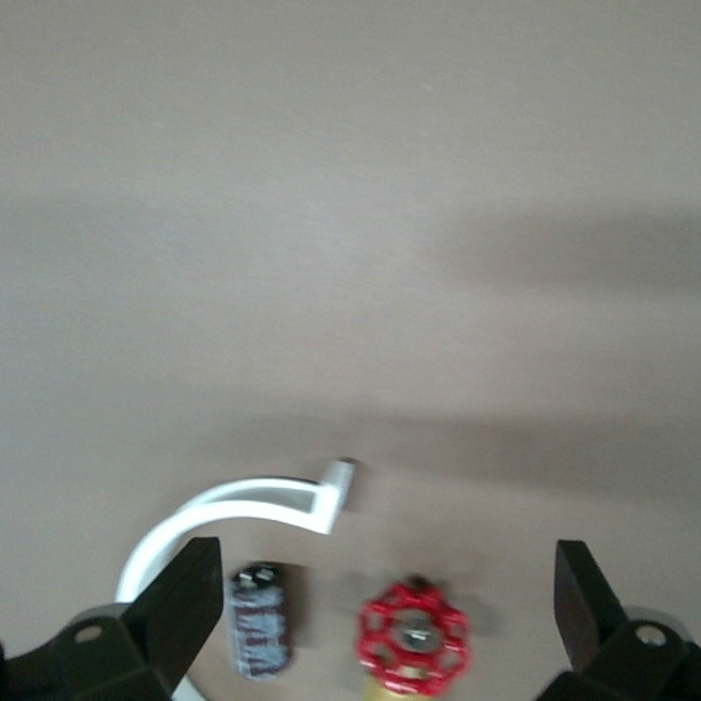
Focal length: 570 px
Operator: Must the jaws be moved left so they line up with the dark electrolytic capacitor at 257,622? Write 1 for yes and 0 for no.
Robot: 1
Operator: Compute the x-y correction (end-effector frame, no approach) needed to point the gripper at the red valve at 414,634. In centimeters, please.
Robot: Needs 0.6 centimeters to the right and 6.6 centimeters down to point at the red valve at 414,634.
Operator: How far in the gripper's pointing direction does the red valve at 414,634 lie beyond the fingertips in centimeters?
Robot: 7.7 centimeters along the approach axis.
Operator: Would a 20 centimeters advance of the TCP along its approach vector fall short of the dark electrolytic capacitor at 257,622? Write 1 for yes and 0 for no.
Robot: 0
